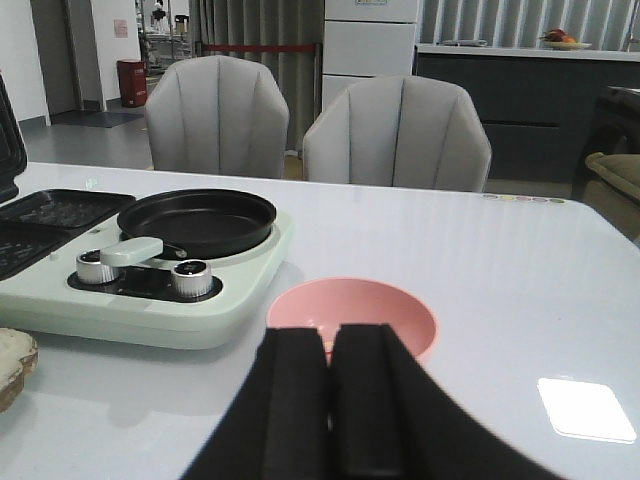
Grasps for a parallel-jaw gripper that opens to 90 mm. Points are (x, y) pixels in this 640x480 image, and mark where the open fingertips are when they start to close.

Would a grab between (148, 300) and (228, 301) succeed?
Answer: No

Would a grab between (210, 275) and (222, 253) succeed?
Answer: No

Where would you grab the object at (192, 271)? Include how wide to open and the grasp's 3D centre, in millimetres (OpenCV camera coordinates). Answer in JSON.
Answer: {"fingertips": [[156, 279], [230, 277]], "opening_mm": 62, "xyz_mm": [-105, 43, 419]}

